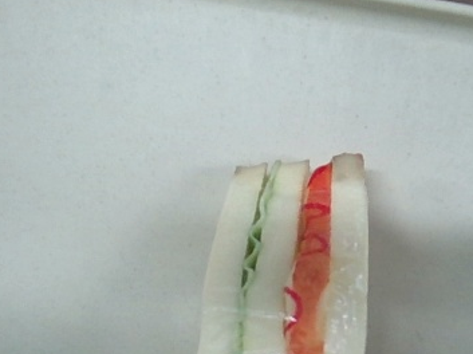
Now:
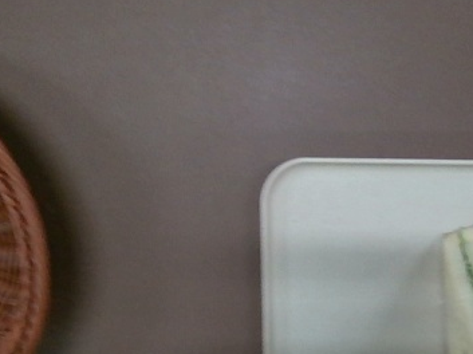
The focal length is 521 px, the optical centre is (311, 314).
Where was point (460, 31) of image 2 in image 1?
out of view
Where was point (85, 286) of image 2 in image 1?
out of view
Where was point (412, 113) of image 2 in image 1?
out of view
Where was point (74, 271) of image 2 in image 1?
out of view
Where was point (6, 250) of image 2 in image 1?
out of view
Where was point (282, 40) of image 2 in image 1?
out of view
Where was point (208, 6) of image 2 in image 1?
out of view
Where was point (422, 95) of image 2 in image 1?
out of view
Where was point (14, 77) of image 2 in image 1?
out of view
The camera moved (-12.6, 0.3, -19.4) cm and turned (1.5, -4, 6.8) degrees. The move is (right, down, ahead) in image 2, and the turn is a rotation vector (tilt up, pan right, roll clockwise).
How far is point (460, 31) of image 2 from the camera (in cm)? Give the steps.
In image 1: out of view, so can't triangulate
Depth ≈ 36.0 cm
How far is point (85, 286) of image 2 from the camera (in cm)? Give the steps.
In image 1: out of view, so can't triangulate
Depth ≈ 42.7 cm
